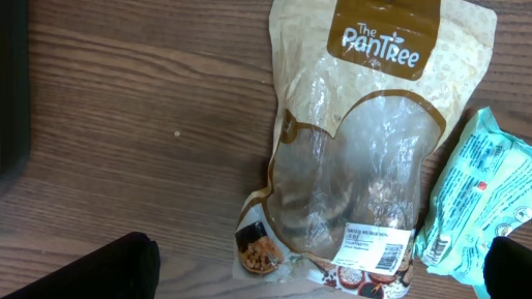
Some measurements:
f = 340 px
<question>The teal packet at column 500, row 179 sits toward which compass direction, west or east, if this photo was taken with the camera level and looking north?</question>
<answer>East.</answer>
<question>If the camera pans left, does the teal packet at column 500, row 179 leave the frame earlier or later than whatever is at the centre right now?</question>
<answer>Earlier.</answer>
